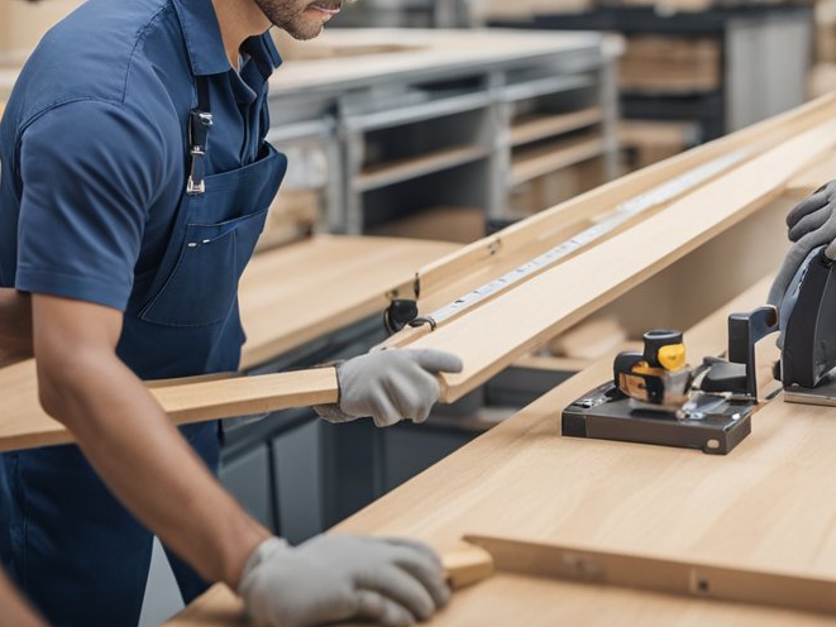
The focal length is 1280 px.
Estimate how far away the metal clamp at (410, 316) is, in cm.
166.6
